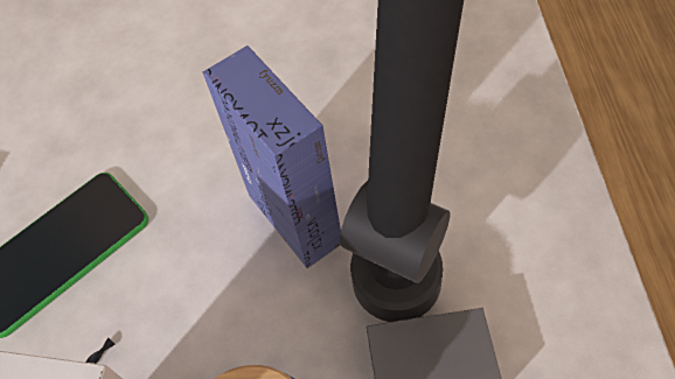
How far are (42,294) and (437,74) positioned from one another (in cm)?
40.4

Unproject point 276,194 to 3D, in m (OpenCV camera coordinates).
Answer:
(-0.045, 0.003, 0.515)

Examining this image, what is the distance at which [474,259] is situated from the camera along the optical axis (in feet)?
1.92

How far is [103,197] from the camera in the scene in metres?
0.64

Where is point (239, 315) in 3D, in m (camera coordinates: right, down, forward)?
(-0.079, 0.102, 0.577)

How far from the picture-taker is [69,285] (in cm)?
59.8

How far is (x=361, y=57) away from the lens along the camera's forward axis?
0.70 m

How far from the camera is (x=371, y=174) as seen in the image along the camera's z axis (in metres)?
0.44

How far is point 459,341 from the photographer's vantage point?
52.1 centimetres

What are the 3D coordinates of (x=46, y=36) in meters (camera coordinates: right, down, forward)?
(-0.315, -0.165, 0.756)

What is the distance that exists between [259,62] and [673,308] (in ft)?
3.42

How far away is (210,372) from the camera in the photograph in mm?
556

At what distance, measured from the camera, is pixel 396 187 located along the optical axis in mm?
431

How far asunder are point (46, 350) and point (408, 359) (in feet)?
0.96

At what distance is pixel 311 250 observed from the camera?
57.2 cm
